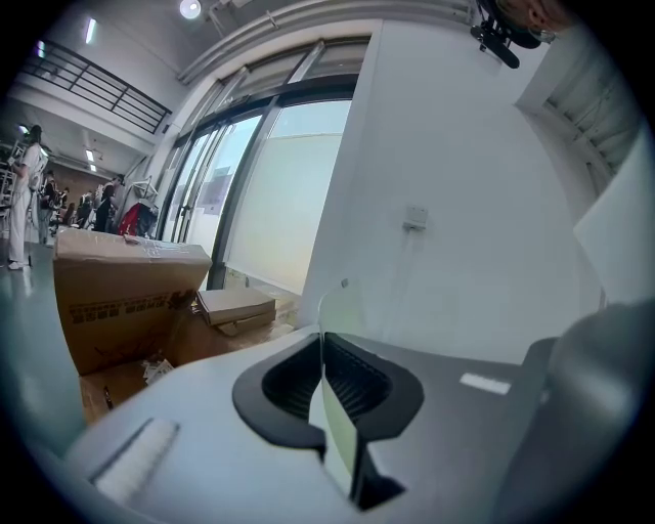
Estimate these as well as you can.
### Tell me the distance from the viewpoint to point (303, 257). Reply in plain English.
Looking through the camera, point (303, 257) is about 102.9 cm away.

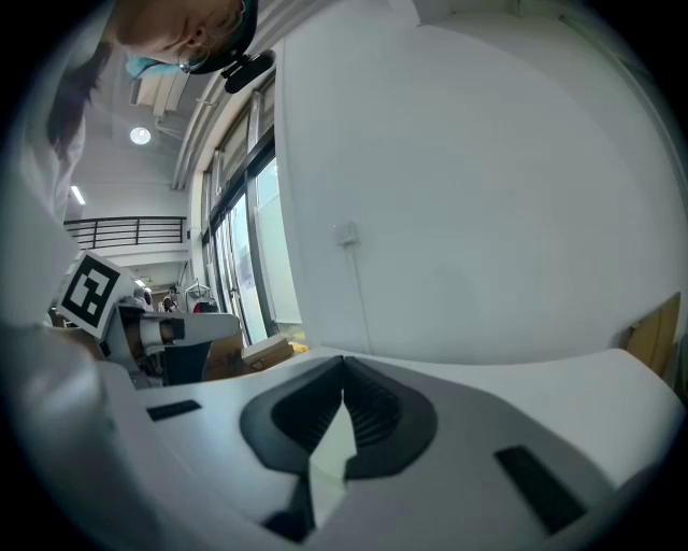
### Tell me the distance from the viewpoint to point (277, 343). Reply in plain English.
Looking through the camera, point (277, 343) is about 78.2 cm away.

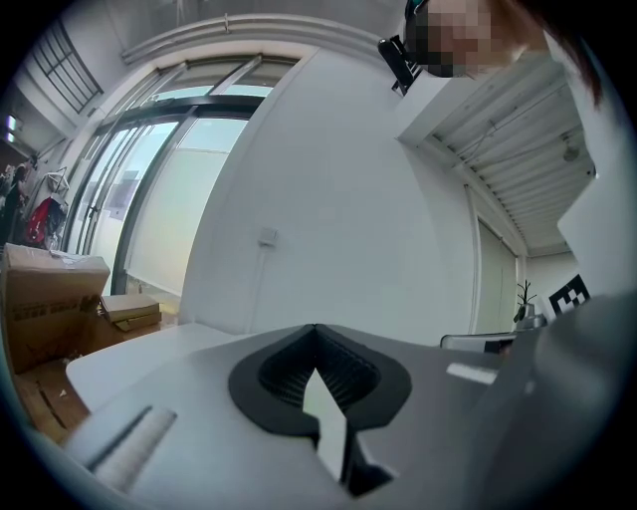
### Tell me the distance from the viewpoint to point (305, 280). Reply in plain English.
Looking through the camera, point (305, 280) is about 73.5 cm away.

